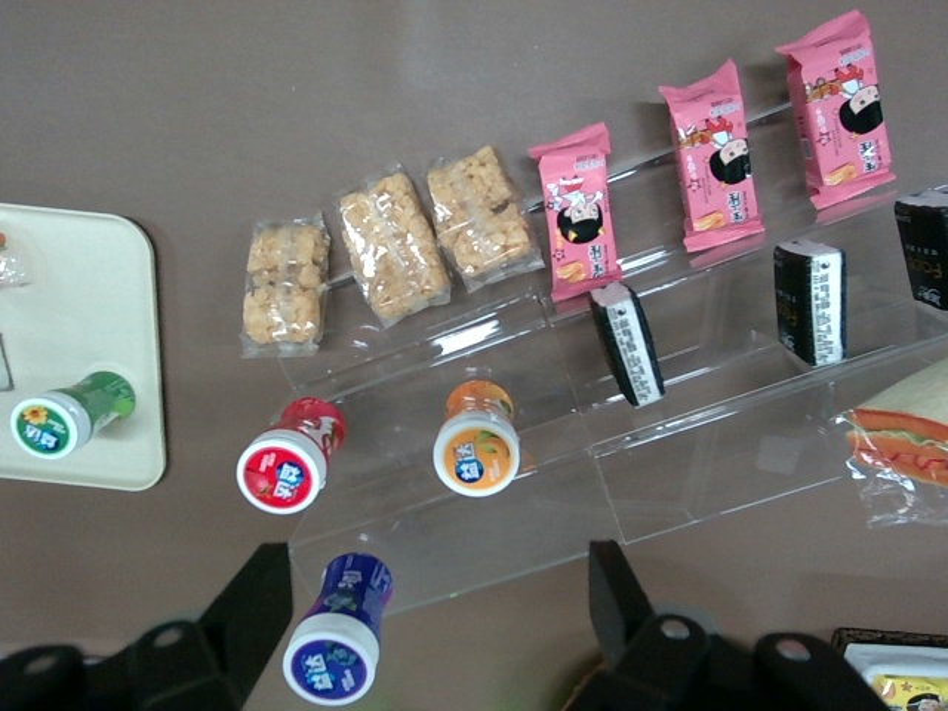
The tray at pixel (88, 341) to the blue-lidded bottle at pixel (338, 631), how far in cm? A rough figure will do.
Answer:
around 39 cm
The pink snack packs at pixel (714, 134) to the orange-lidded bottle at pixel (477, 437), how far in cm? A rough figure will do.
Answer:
around 27 cm
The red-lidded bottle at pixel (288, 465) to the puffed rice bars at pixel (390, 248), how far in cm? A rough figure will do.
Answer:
around 19 cm
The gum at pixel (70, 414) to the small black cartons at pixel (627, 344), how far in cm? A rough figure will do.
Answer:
around 44 cm
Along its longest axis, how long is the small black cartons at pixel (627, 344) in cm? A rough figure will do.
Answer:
around 8 cm
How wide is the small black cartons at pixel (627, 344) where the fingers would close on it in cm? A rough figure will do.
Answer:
around 3 cm
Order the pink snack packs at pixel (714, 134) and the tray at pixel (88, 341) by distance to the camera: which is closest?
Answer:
the pink snack packs
